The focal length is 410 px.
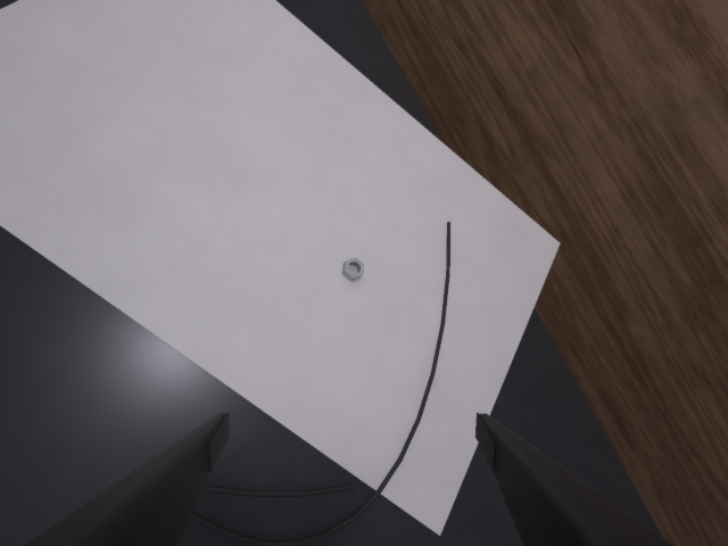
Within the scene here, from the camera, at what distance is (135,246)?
34.3cm

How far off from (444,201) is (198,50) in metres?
0.309

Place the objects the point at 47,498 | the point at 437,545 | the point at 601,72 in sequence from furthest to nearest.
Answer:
the point at 601,72, the point at 437,545, the point at 47,498

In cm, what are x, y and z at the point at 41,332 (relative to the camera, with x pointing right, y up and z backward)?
(-23.9, -4.4, -30.3)

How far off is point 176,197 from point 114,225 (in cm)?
5.6

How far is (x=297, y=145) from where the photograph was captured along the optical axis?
43.1cm

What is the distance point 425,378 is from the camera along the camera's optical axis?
40.5 cm

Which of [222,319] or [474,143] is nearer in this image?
[222,319]

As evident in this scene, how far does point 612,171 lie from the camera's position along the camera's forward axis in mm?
660

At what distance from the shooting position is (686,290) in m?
0.635

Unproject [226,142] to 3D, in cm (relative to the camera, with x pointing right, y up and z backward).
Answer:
(-13.5, 12.8, -40.2)

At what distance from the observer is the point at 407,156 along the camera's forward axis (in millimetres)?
482

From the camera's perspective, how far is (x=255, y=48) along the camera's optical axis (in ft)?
1.471

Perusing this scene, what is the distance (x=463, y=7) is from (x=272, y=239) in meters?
0.667

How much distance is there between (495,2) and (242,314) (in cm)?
71.1

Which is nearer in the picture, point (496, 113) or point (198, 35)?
point (198, 35)

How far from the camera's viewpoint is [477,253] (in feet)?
1.564
